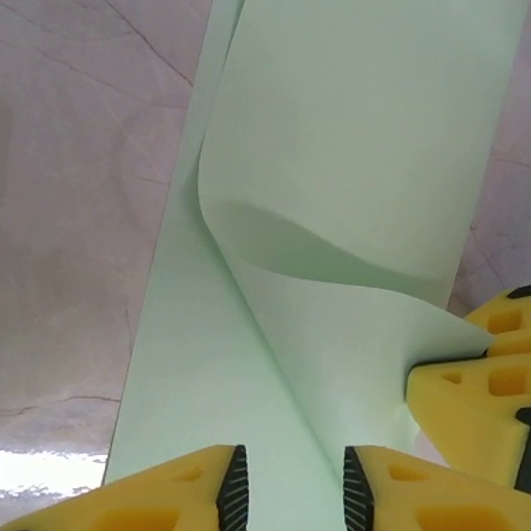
### Estimate the straight-line distance from the gripper tips to the paper seen at [342, 143]. Reply in plain English.
Around 85 mm, I'd say.

